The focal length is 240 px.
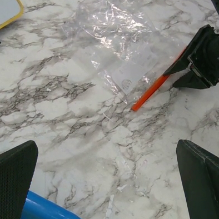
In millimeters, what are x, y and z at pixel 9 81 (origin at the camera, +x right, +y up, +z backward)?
(-183, 51, -450)

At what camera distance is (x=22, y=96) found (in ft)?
1.441

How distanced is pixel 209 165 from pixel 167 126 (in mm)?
383

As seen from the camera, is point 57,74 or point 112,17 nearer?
point 57,74

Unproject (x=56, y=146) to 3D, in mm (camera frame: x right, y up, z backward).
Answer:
(-88, -62, -404)

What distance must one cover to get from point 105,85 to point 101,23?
19.0 centimetres

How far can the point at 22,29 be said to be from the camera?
0.525 meters

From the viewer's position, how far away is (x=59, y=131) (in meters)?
0.419

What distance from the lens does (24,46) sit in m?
0.502

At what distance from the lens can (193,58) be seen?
440 millimetres

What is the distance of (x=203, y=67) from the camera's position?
0.446 meters

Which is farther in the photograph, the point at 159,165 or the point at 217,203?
the point at 159,165

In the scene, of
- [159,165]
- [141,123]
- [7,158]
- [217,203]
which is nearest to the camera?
[217,203]

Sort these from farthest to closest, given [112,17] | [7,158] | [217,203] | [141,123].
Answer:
[112,17] → [141,123] → [7,158] → [217,203]

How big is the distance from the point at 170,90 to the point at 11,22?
0.374 metres

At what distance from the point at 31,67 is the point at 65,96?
9.2 centimetres

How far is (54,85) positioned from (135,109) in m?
0.162

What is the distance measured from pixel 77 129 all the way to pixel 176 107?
218mm

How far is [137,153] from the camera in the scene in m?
0.431

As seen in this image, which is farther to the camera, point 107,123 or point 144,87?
point 144,87

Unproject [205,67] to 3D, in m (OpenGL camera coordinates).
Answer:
(0.182, 0.079, -0.447)

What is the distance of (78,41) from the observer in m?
0.545

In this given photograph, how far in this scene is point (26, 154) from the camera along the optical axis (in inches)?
5.21
